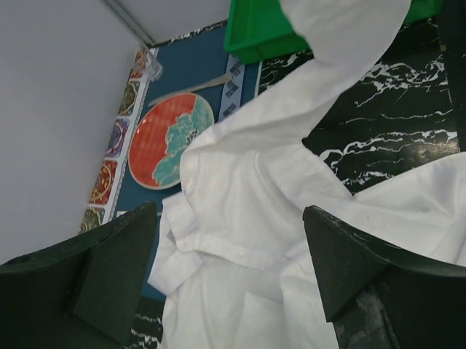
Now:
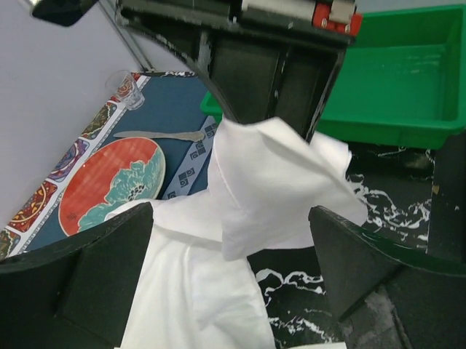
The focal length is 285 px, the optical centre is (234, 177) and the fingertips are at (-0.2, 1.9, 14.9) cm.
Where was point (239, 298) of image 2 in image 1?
[314, 175]
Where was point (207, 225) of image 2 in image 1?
[264, 131]
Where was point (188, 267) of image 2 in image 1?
[262, 170]
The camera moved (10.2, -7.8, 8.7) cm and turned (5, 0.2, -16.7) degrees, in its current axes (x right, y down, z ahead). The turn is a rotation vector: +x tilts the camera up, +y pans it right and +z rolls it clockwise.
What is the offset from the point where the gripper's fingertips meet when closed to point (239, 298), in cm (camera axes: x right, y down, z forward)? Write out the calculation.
In image 1: (314, 175)
Lens distortion: small
With the camera's turn undone = (314, 175) rotated by (-5, -0.2, 16.7) degrees = (307, 223)
Disparity in y = 223 − 298 = -75 px
Pixels from centre = 223 − 177 = 46 px
Depth = (focal length × move down − pixels from centre × move ahead) ÷ disparity = (285 × (-7.8) − 46 × 8.7) ÷ (-75) = (-2223 − 400.2) ÷ (-75) = -2623.2 ÷ (-75) = 35.0 cm
Right of the camera ≈ 0.7 cm
Down from the camera ≈ 15.0 cm
Offset = (right, down, depth) − fingertips = (0.7, 15.0, 35.0) − (-0.2, 1.9, 14.9) = (0.9, 13.1, 20.1) cm
Would the fingertips close on that exact spot? no
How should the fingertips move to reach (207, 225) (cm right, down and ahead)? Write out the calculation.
In image 1: (264, 131)
Lens distortion: small
With the camera's turn undone = (264, 131) rotated by (-5, -0.2, 16.7) degrees = (271, 166)
Disparity in x = 271 − 207 = 64 px
Pixels from centre = 271 − 234 = 37 px
Depth = (focal length × move right − pixels from centre × move ahead) ÷ disparity = (285 × 10.2 − 37 × 8.7) ÷ 64 = (2907 − 321.9) ÷ 64 = 2585.1 ÷ 64 = 40.4 cm
Right of the camera = (x − centre x) × depth ÷ focal length = (207 − 234) × 40.4 ÷ 285 = -3.8 cm
Down from the camera = (y − centre y) × depth ÷ focal length = (225 − 177) × 40.4 ÷ 285 = 6.8 cm
Offset = (right, down, depth) − fingertips = (-3.8, 6.8, 40.4) − (-0.2, 1.9, 14.9) = (-3.6, 4.9, 25.5) cm
Would the fingertips close on that exact spot? no
